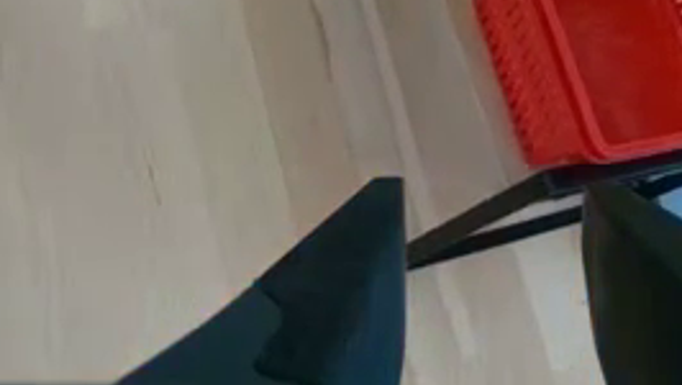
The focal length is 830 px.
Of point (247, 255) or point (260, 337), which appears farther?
point (247, 255)

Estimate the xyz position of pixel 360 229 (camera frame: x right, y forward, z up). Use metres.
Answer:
(0.002, 0.089, -0.004)

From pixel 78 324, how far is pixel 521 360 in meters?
0.262

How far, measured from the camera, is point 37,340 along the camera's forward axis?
42.1 cm

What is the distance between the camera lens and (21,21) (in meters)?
0.460

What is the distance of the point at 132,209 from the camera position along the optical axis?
0.456m

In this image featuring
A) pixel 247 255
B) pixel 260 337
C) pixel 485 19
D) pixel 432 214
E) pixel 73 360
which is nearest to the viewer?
pixel 260 337

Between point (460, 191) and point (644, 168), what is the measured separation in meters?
0.189

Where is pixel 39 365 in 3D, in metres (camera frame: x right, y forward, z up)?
(-0.143, 0.418, -0.081)

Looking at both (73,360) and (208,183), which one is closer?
(73,360)

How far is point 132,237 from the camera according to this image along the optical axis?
451mm

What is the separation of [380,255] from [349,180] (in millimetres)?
428

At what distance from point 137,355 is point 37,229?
3.20 inches

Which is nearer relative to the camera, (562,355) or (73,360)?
(73,360)

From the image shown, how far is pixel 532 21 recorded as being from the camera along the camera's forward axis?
0.344 metres

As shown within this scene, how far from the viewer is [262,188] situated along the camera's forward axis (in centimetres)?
48.7

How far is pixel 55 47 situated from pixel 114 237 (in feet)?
0.368

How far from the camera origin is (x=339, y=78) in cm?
53.0

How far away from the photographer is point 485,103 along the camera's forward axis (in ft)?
1.264

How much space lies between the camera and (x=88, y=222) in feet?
1.461

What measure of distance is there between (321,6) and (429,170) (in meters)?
0.129

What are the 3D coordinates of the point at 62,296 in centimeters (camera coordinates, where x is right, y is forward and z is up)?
(-13.8, 43.0, -5.0)

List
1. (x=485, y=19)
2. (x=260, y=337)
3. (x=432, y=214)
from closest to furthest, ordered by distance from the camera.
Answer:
(x=260, y=337), (x=485, y=19), (x=432, y=214)
